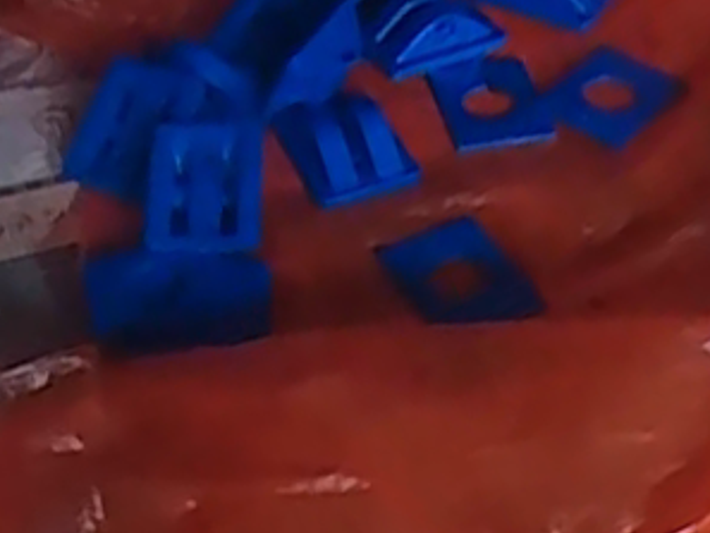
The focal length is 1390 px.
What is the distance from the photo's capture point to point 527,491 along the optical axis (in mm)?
327

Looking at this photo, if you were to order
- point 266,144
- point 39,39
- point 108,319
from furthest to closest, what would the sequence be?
point 39,39 > point 266,144 > point 108,319

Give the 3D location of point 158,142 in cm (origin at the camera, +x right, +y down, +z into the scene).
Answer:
(-6.2, -4.0, 43.8)

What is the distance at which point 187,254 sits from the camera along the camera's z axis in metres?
0.414

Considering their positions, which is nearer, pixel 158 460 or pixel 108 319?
pixel 158 460

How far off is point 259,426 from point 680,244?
0.149 m

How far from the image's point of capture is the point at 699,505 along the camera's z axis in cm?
32.1

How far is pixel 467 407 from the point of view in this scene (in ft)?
1.125

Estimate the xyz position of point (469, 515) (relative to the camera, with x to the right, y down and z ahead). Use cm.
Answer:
(2.5, 5.6, 32.1)

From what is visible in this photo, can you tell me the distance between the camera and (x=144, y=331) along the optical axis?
1.294 ft

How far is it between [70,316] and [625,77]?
20.4 cm

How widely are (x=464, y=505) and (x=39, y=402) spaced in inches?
4.45

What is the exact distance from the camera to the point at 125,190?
443 mm

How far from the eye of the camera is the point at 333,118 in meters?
0.455

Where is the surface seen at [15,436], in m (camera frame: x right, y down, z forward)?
(-0.087, 0.043, 0.348)

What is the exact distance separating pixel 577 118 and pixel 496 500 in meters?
0.178

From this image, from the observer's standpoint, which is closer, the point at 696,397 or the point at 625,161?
the point at 696,397

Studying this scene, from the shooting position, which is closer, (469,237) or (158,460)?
(158,460)

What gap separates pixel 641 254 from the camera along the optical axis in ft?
1.359

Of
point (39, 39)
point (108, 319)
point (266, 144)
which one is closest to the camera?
point (108, 319)

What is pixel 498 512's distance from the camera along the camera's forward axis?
323mm

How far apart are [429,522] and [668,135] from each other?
0.627ft

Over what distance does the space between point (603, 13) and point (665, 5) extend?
0.069 ft
